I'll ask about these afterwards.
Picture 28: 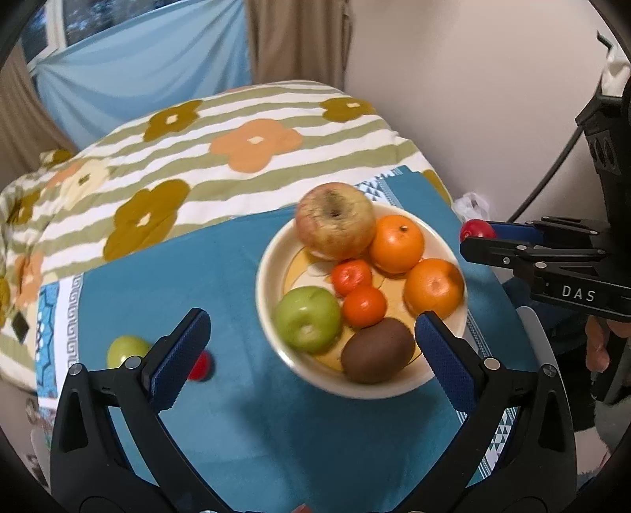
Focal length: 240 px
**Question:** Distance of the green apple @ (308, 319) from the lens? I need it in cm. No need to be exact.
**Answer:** 17cm

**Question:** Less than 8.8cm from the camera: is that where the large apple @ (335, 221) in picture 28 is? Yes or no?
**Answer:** No

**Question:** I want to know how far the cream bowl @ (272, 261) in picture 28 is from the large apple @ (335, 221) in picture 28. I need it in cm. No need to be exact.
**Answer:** 7cm

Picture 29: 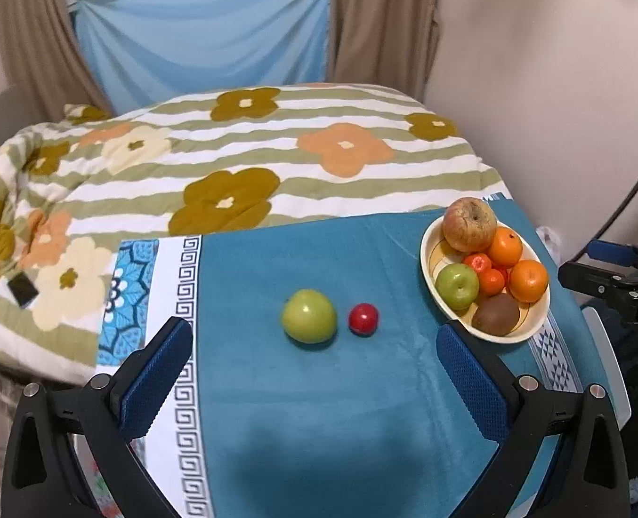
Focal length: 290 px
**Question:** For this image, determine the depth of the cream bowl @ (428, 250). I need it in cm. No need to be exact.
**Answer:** 35cm

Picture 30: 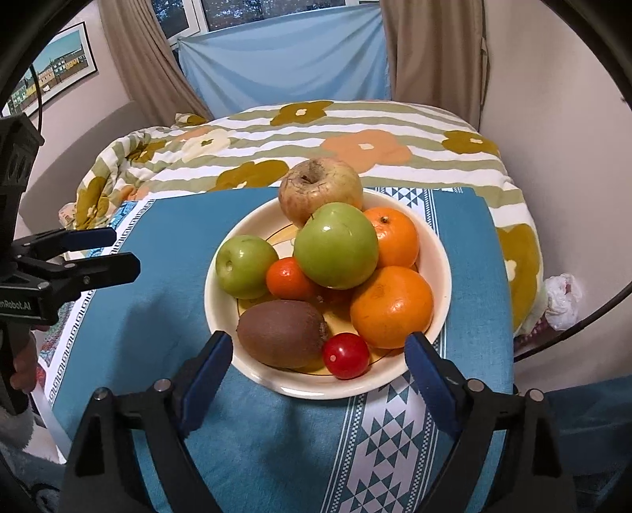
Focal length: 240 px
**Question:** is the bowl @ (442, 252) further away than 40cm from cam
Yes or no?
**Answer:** No

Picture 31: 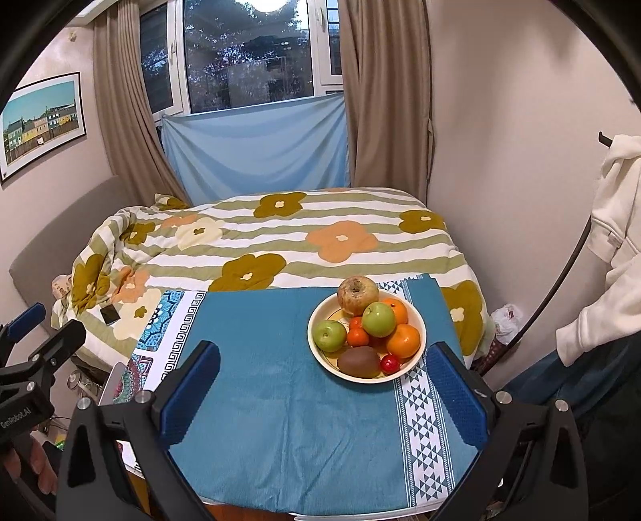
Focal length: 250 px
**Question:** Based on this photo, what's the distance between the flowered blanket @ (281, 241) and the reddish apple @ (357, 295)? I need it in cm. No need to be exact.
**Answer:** 67cm

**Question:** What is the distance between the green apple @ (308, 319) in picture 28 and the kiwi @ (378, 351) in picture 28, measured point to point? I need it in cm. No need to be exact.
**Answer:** 6cm

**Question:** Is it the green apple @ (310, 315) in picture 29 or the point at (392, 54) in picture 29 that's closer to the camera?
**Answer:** The green apple @ (310, 315) in picture 29

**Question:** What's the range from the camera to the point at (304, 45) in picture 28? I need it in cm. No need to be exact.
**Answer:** 100cm

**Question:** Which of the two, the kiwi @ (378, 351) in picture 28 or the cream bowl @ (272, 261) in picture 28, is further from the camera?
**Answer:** The cream bowl

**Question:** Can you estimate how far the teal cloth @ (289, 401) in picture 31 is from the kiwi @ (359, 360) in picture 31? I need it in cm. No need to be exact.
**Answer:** 12cm

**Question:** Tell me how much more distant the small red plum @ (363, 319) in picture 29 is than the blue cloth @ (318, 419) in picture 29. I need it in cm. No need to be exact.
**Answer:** 4cm

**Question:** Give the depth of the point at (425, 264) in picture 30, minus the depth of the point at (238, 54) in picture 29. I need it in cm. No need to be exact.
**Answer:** -94cm

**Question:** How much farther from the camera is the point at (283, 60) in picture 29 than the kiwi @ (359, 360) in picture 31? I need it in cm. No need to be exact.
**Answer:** 87cm

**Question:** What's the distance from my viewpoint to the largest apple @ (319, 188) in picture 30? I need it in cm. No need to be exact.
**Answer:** 18cm

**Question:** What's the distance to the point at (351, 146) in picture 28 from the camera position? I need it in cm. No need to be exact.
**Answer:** 68cm

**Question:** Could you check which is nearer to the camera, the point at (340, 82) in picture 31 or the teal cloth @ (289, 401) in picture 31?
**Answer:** The teal cloth @ (289, 401) in picture 31

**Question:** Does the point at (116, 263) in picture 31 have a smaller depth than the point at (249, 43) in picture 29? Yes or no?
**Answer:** Yes

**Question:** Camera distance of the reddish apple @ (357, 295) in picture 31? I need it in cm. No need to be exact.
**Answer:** 40cm

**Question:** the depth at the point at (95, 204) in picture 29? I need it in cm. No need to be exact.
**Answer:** 65cm

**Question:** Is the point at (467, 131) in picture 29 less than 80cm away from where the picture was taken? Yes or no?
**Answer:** No

